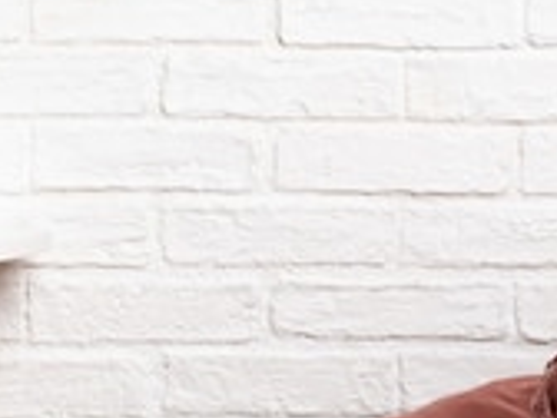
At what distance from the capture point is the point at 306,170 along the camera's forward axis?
8.73 ft

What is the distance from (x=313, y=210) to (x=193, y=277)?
0.52ft

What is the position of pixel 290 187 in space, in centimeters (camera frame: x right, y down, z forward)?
(1, -2, 266)

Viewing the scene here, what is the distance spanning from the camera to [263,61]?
8.69 feet

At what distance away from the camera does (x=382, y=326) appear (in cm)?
267

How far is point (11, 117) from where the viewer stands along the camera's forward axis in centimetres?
268

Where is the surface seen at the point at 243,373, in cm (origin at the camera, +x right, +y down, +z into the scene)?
(-4, 19, 270)

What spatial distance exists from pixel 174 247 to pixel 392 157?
272mm

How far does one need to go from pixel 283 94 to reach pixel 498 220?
0.93ft

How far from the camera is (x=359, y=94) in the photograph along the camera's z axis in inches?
104

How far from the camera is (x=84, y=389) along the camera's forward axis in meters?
2.71

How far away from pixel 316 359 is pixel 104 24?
0.45 meters

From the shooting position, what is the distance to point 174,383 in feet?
8.87

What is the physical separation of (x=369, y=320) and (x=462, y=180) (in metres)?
0.19

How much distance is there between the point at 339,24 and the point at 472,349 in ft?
1.31

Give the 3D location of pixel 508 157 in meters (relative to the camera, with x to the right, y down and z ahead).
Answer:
(0.26, -0.06, 2.64)

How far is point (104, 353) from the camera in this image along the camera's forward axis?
8.88 feet

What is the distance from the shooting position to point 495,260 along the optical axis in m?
2.65
